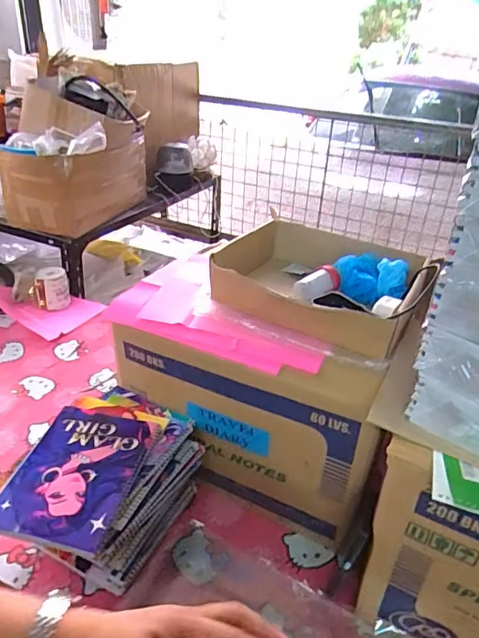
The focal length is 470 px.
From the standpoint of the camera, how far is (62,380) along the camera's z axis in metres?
1.015

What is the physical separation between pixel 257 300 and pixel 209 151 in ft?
4.310

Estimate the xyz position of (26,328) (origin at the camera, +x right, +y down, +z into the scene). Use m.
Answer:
(-0.526, 0.025, 1.174)

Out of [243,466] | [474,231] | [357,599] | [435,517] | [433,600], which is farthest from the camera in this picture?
[243,466]

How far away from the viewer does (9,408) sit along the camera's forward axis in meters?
0.941

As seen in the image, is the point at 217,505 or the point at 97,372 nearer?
the point at 217,505

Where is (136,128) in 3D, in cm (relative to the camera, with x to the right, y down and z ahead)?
(-27.8, -51.6, 128.8)

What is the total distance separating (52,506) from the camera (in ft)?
1.814

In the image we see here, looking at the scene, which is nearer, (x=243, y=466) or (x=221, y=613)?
(x=221, y=613)

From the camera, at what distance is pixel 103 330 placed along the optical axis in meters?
1.192

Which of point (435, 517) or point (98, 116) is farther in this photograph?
point (98, 116)

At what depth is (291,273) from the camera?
2.634 ft

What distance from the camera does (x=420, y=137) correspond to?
1.578 metres

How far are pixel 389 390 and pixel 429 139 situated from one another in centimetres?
124.4

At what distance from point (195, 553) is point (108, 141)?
1.019m

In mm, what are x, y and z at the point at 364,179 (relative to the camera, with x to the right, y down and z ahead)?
(447, -502, 1700)

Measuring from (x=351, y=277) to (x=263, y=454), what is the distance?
295mm

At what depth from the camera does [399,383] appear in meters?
0.573

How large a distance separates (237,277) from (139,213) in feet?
3.030

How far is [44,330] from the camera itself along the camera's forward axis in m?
1.175

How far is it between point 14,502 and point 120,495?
121mm

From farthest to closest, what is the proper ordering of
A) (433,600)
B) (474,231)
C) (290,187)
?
1. (290,187)
2. (433,600)
3. (474,231)

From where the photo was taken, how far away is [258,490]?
0.734 m
